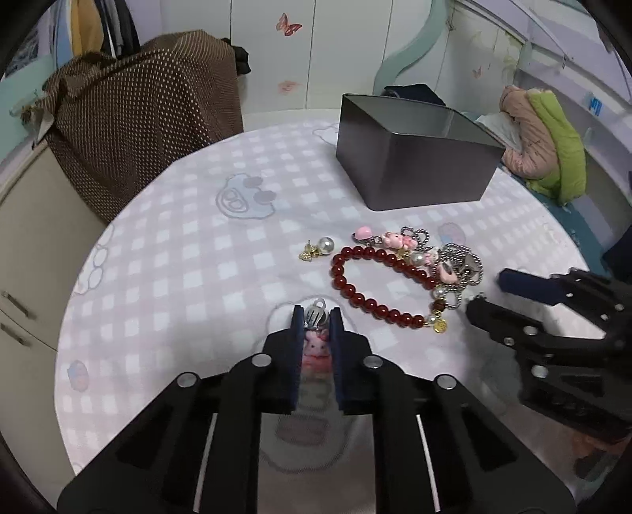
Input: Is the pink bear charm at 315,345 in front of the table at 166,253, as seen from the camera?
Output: yes
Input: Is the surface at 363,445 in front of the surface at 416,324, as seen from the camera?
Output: yes
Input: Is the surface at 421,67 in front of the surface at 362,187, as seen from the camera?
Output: no
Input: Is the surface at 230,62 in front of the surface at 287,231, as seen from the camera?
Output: no
